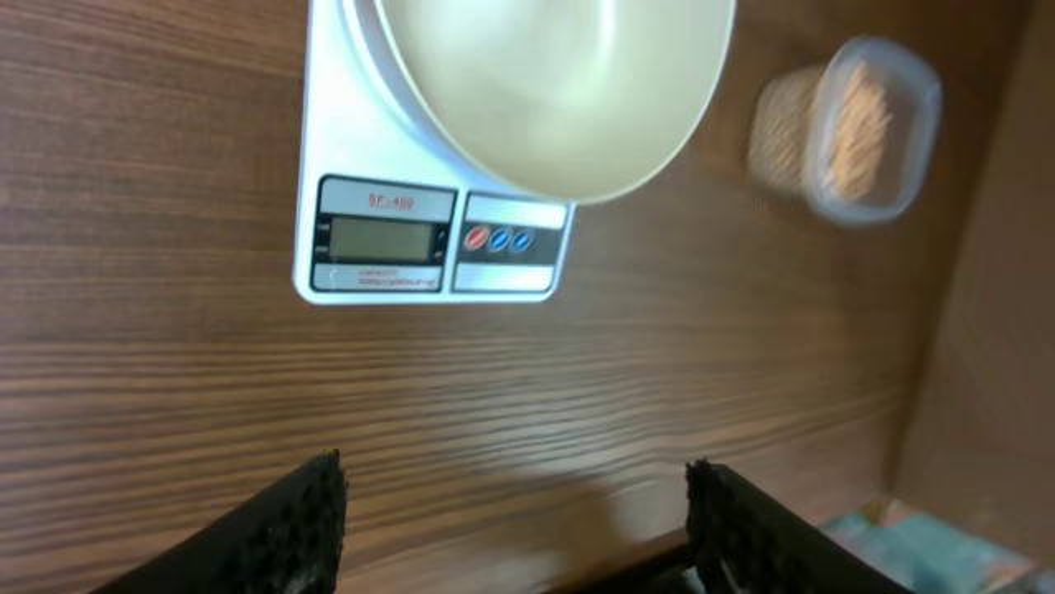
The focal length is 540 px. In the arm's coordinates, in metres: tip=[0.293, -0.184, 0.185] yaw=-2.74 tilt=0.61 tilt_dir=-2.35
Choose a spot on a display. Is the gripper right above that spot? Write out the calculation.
Display: pixel (365, 240)
Spot straight below the gripper: (307, 290)
Offset right in the picture ≈ 0.028 m
Offset up in the picture ≈ 0.022 m
Picture right, in the arm's axes = (cos(yaw), sin(yaw)) = (cos(-2.74), sin(-2.74)) = (-0.920, -0.391)
Picture up, in the arm's axes = (-sin(yaw), cos(yaw)) = (0.391, -0.920)
Move = offset right × picture right + offset up × picture up = 0.028 × (-0.920, -0.391) + 0.022 × (0.391, -0.920) = (-0.017, -0.031) m
Target = tip + move = (0.293, -0.184) + (-0.017, -0.031) = (0.276, -0.215) m
Distance to move = √((-0.017)² + (-0.031)²) = 0.035 m
Lined up (within 0.02 m)? 0.035 ≥ 0.02, so no
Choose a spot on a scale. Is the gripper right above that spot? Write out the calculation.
Scale: pixel (419, 233)
Spot straight below the gripper: (307, 290)
Offset right in the picture ≈ 0.055 m
Offset up in the picture ≈ 0.024 m
Picture right, in the arm's axes = (cos(yaw), sin(yaw)) = (cos(-2.74), sin(-2.74)) = (-0.920, -0.391)
Picture up, in the arm's axes = (-sin(yaw), cos(yaw)) = (0.391, -0.920)
Move = offset right × picture right + offset up × picture up = 0.055 × (-0.920, -0.391) + 0.024 × (0.391, -0.920) = (-0.041, -0.044) m
Target = tip + move = (0.293, -0.184) + (-0.041, -0.044) = (0.252, -0.228) m
Distance to move = √((-0.041)² + (-0.044)²) = 0.060 m
Lined up (within 0.02 m)? 0.060 ≥ 0.02, so no
